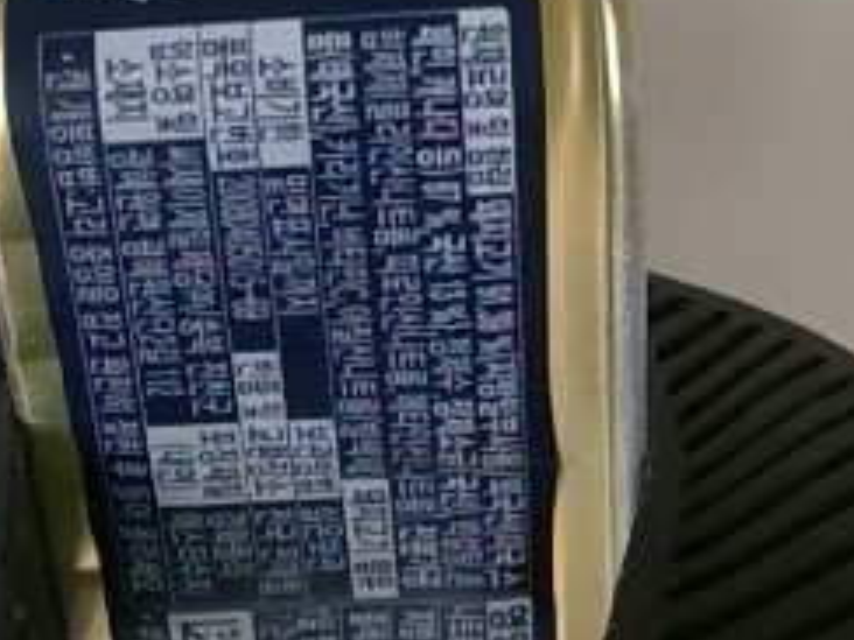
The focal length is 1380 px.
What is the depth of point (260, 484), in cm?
10.0
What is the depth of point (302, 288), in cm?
9.5
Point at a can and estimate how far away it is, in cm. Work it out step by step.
Position in the image: (295, 127)
Edges: (10, 369), (643, 342)
Span in pixels = √((643 − 10)² + (369 − 342)²) = 634 px
Real span ≈ 4.5 cm
Distance from the camera = focal length × real span ÷ span in pixels = 1380 × 4.5 ÷ 634 = 9.8 cm
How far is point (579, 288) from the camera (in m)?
0.095
